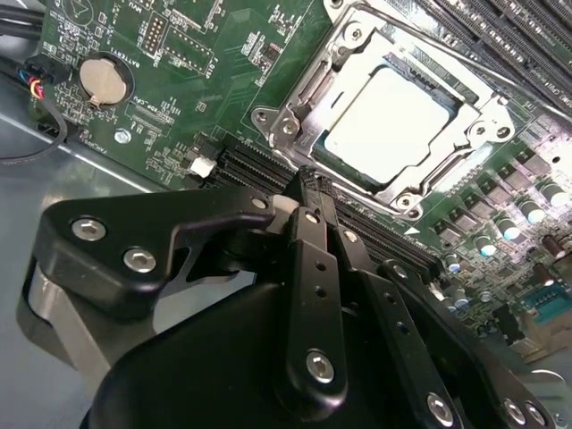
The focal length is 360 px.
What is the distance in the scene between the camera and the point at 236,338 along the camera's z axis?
69 mm

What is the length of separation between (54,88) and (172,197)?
115mm

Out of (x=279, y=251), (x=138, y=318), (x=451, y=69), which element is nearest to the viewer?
(x=138, y=318)

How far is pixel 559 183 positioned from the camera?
171 mm

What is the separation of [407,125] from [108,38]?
131mm

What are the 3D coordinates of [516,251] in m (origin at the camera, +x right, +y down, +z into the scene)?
(0.131, 0.022, 0.198)

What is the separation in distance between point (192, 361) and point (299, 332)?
20 mm

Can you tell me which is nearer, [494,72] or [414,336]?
[414,336]

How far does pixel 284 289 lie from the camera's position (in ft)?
0.279

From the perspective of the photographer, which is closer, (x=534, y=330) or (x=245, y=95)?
(x=245, y=95)

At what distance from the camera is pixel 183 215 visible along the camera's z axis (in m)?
0.088

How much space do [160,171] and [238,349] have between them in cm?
13.7

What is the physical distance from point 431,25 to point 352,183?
7.3 cm

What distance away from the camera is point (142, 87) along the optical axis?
0.518 feet

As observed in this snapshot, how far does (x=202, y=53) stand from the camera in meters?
0.148

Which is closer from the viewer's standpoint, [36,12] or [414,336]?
[414,336]

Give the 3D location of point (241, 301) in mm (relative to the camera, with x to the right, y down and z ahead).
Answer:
(-9, 20, 79)

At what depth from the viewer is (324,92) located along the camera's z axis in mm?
147

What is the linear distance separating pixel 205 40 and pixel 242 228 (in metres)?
0.088

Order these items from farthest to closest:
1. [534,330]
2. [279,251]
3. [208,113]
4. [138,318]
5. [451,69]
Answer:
[534,330] > [208,113] > [451,69] > [279,251] > [138,318]

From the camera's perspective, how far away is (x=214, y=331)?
68mm

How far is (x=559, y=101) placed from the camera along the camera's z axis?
0.148 metres

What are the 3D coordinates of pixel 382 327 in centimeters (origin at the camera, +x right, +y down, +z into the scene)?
(2.3, 2.6, 8.1)
